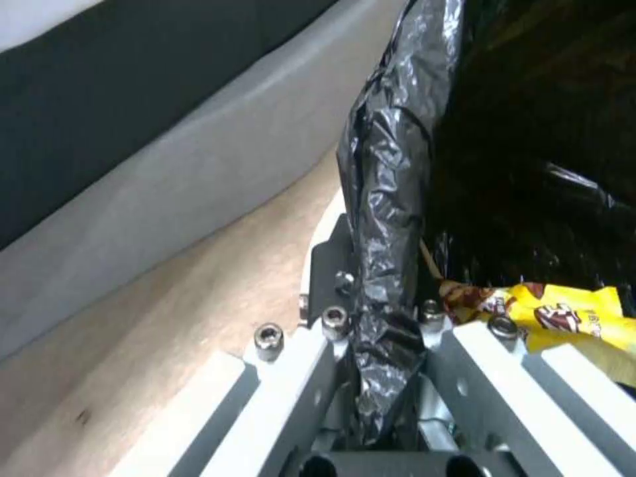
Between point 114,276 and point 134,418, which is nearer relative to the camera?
point 134,418

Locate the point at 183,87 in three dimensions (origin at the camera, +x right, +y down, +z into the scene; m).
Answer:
(-0.171, -0.151, 0.414)

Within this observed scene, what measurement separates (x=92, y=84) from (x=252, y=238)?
0.882 ft

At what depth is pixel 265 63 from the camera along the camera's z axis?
47.4 centimetres

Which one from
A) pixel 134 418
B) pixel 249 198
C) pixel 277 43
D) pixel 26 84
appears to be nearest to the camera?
pixel 26 84

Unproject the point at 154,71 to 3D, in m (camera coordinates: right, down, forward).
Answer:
(-0.194, -0.154, 0.383)

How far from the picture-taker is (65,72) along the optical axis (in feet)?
1.063

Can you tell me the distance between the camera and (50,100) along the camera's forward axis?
0.326 metres

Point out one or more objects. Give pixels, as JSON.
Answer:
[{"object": "crinkly black liner", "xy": [385, 218]}, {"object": "yellow snack wrapper", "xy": [570, 318]}]

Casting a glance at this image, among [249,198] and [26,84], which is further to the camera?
[249,198]

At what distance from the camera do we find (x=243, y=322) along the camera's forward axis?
458 mm

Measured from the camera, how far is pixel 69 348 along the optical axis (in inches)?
18.59

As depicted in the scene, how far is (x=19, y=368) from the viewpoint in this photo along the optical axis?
0.465 metres

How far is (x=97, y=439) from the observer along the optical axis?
39.7 centimetres

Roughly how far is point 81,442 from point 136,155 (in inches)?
11.01

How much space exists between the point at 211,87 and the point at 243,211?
17.4cm

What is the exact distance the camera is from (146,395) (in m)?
0.418

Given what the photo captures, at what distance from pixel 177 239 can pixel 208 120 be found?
17.2cm
